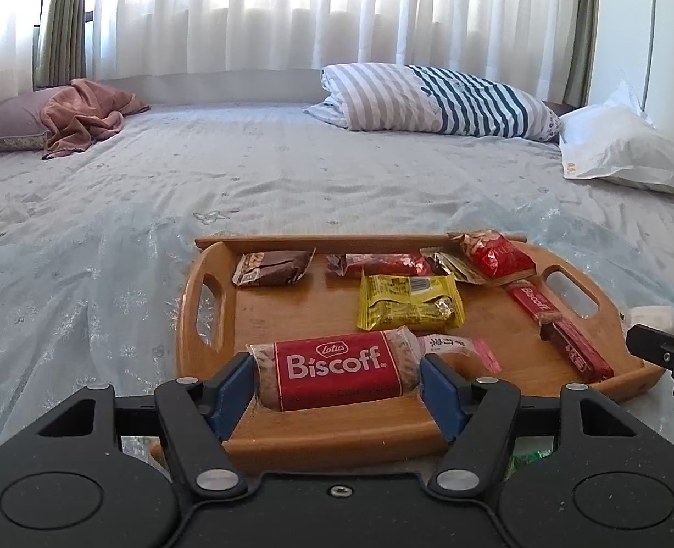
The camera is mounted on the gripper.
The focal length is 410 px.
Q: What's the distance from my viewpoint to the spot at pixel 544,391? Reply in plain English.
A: It's 10.4 inches away.
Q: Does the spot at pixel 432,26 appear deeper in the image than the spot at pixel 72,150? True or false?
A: True.
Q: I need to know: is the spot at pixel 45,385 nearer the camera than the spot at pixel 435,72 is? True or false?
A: True.
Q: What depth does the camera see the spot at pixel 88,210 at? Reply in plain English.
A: Roughly 20.0 inches.
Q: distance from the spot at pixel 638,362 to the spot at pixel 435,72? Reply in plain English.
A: About 55.2 inches, straight-line.
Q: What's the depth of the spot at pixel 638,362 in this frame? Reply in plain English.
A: About 10.4 inches.
